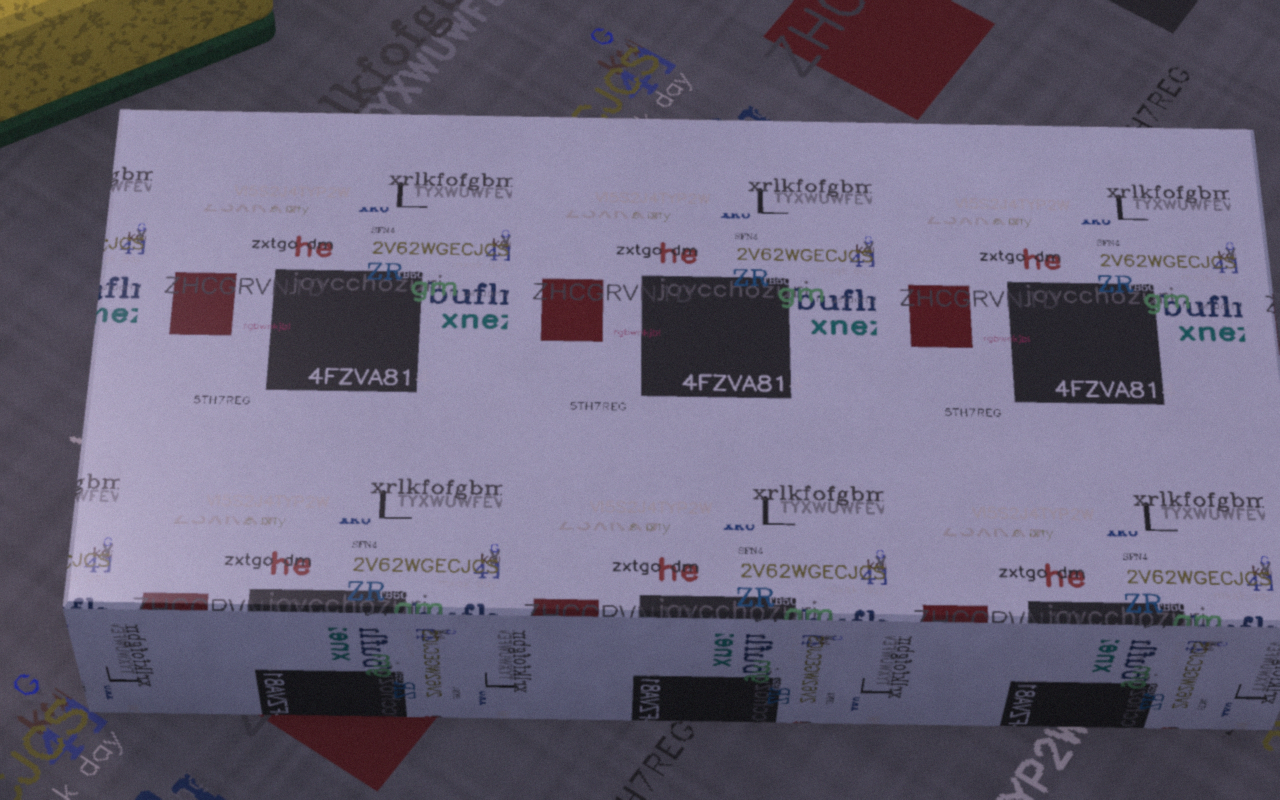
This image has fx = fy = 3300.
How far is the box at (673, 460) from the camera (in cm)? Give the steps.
Actual size ≈ 9.9 cm
Edges: (670, 720), (679, 120)
Size in pixels = sqrt((679 - 670)^2 + (720 - 120)^2) = 600 px
Depth = focal length * actual size / size in pixels = 3300 * 9.9 / 600 = 54.5 cm
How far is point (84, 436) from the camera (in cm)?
50.7
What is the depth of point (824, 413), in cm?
51.1
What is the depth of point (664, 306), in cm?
52.1
